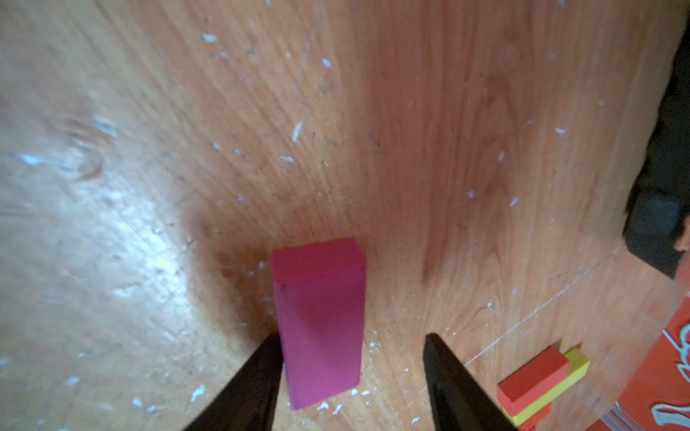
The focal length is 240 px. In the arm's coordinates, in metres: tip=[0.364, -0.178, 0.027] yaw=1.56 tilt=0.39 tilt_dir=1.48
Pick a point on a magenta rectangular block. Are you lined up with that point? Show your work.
Magenta rectangular block: pixel (327, 302)
Going straight down, the gripper lands at: (348, 345)
Gap right in the picture ~ -0.008 m
Gap up in the picture ~ 0.029 m
Picture right, in the arm's axes = (cos(yaw), sin(yaw)) = (cos(1.56), sin(1.56)) = (0.011, 1.000)
Picture up, in the arm's axes = (-sin(yaw), cos(yaw)) = (-1.000, 0.011)
Move = gap right * picture right + gap up * picture up = -0.008 * (0.011, 1.000) + 0.029 * (-1.000, 0.011) = (-0.029, -0.008) m
Goal = tip + move = (0.364, -0.178) + (-0.029, -0.008) = (0.335, -0.186) m
Length of the move = sqrt((-0.029)**2 + (-0.008)**2) = 0.030 m
Lined up (within 0.02 m)? 0.030 >= 0.02, so no
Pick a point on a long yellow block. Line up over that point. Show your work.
Long yellow block: pixel (580, 362)
Going straight down, the gripper lands at: (348, 345)
Gap right in the picture ~ 0.229 m
Gap up in the picture ~ -0.140 m
Picture right, in the arm's axes = (cos(yaw), sin(yaw)) = (cos(1.56), sin(1.56)) = (0.011, 1.000)
Picture up, in the arm's axes = (-sin(yaw), cos(yaw)) = (-1.000, 0.011)
Move = gap right * picture right + gap up * picture up = 0.229 * (0.011, 1.000) + (-0.140) * (-1.000, 0.011) = (0.143, 0.227) m
Goal = tip + move = (0.364, -0.178) + (0.143, 0.227) = (0.507, 0.049) m
Length of the move = sqrt(0.143**2 + 0.227**2) = 0.268 m
Lined up before moving (within 0.02 m)? 0.268 >= 0.02, so no
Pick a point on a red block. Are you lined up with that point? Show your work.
Red block: pixel (542, 373)
Going straight down, the gripper lands at: (348, 345)
Gap right in the picture ~ 0.168 m
Gap up in the picture ~ -0.120 m
Picture right, in the arm's axes = (cos(yaw), sin(yaw)) = (cos(1.56), sin(1.56)) = (0.011, 1.000)
Picture up, in the arm's axes = (-sin(yaw), cos(yaw)) = (-1.000, 0.011)
Move = gap right * picture right + gap up * picture up = 0.168 * (0.011, 1.000) + (-0.120) * (-1.000, 0.011) = (0.122, 0.167) m
Goal = tip + move = (0.364, -0.178) + (0.122, 0.167) = (0.486, -0.011) m
Length of the move = sqrt(0.122**2 + 0.167**2) = 0.207 m
Lined up (within 0.02 m)? 0.207 >= 0.02, so no
